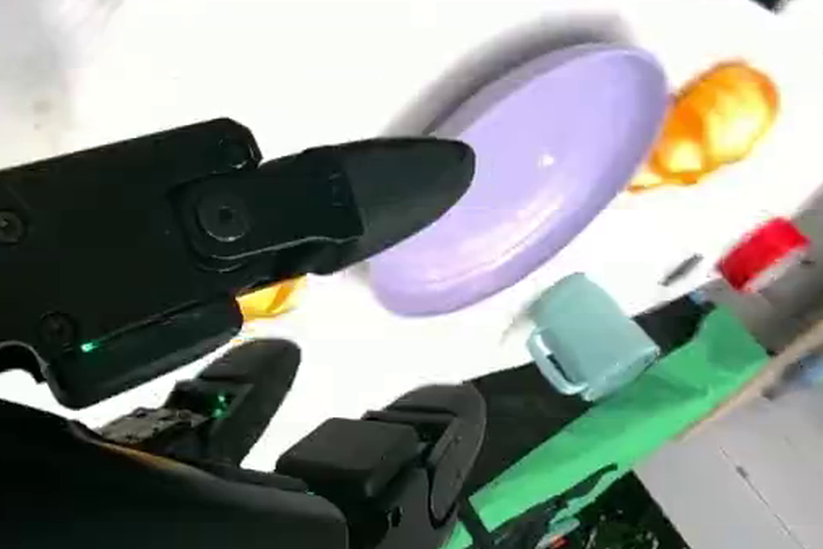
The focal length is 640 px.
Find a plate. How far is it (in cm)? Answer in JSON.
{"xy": [554, 171], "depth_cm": 38.9}
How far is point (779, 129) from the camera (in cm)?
51.7
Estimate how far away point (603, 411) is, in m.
0.976
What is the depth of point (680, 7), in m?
0.327
